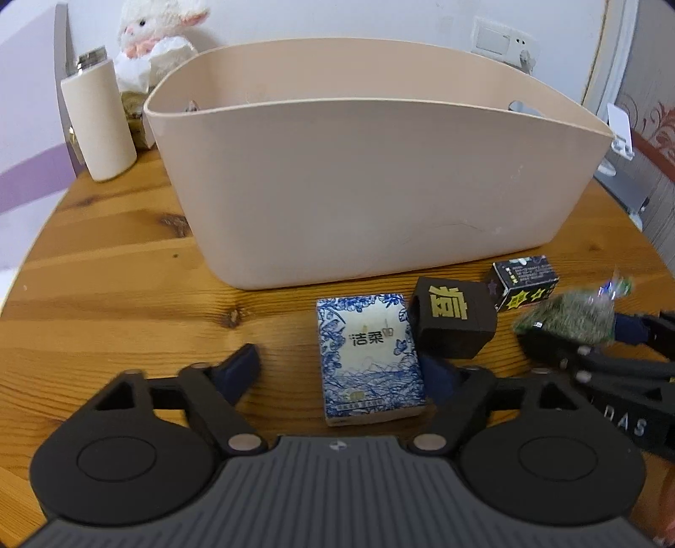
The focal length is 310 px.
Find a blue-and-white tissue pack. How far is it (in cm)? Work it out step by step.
Pixel: (371, 358)
Edges: (320, 363), (417, 355)
Apparent span = √((417 − 320)² + (363 − 355)²) = 97 px
True span ≈ 4.6 cm
Distance = focal length × true span / apparent span = 310 × 4.6 / 97 = 14.7 cm
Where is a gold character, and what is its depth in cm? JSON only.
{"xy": [453, 304], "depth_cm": 15.0}
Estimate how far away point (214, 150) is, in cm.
10.2
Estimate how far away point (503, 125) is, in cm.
11.1
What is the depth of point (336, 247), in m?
0.160
